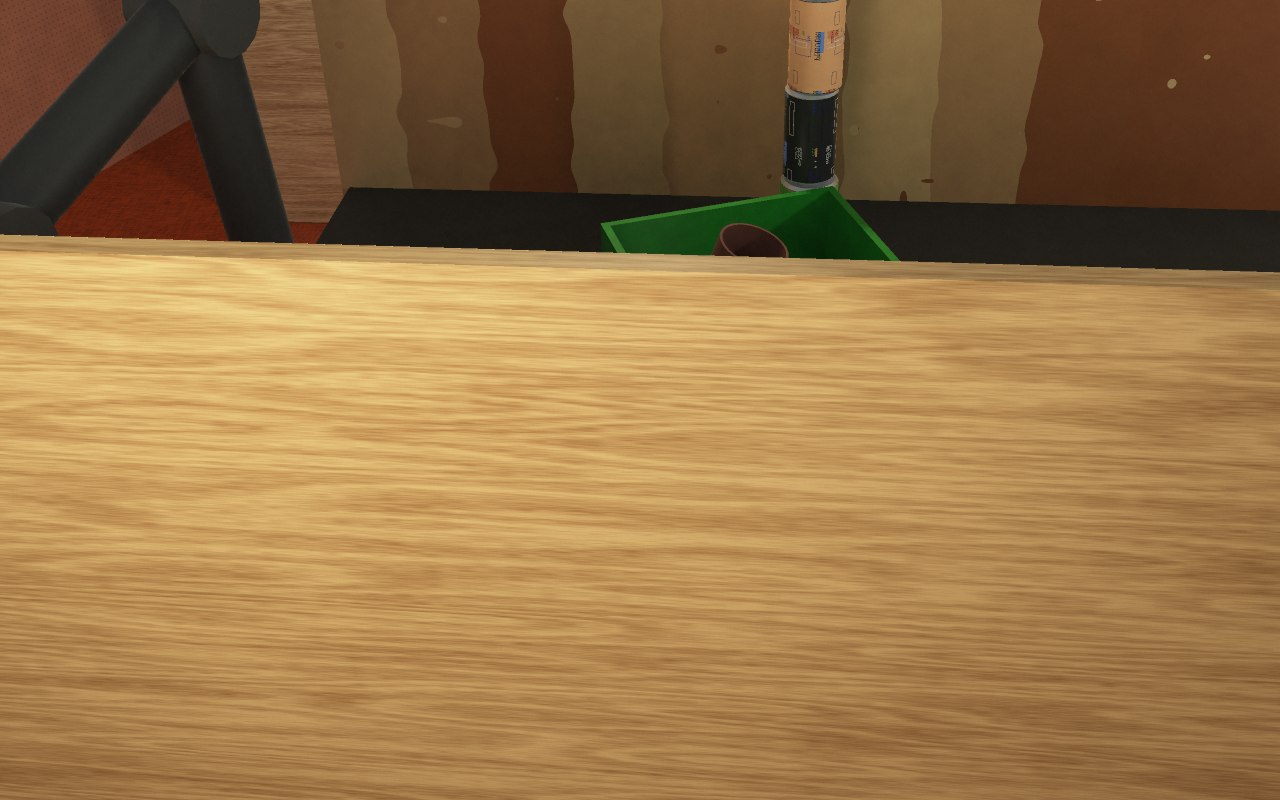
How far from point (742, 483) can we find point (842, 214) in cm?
89.7

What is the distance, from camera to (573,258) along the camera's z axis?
0.859 meters

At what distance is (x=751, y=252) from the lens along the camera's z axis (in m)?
1.635

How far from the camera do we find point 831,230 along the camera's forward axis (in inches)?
71.11

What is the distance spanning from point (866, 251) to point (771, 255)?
14.9cm

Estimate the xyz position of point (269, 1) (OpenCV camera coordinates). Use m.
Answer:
(-0.835, -0.898, 3.255)

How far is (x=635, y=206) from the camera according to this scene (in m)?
2.028

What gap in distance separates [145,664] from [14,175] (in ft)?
1.293

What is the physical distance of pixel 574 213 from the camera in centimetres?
201.6

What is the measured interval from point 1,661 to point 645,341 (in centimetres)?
59.4

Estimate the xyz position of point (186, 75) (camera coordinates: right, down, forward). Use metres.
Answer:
(-0.404, -0.289, 1.286)

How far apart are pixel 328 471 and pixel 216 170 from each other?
505 mm

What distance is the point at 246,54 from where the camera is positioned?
3336mm

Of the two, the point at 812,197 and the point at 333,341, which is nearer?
the point at 333,341

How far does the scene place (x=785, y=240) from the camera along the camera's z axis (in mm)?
1814

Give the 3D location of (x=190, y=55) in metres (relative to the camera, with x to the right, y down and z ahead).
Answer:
(-0.387, -0.297, 1.245)

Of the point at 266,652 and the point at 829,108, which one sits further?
the point at 829,108

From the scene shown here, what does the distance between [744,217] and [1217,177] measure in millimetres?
676

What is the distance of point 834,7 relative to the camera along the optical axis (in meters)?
1.687

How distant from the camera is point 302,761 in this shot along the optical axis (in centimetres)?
113.6

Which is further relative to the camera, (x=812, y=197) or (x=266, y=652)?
(x=812, y=197)

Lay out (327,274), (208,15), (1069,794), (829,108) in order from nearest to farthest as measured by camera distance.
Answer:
(327,274) < (1069,794) < (208,15) < (829,108)

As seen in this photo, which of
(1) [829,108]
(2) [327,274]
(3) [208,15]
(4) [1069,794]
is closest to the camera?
(2) [327,274]
